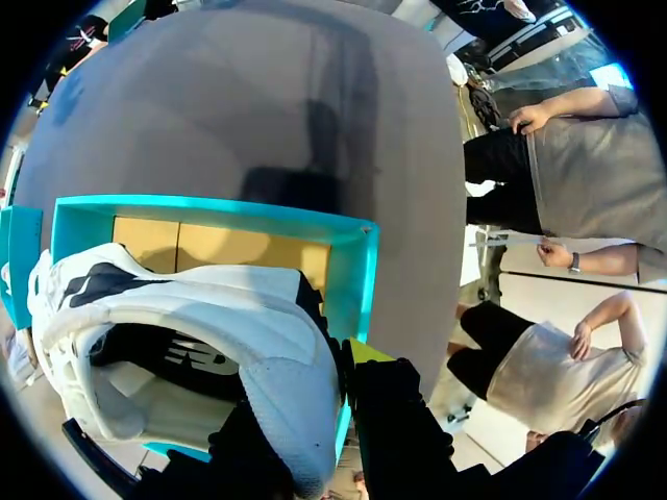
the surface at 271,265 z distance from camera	0.274 meters.
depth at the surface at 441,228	0.330 meters.
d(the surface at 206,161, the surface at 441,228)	0.376 meters.
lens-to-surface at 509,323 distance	0.624 meters.
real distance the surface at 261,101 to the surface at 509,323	1.012 meters.
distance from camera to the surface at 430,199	0.325 meters.
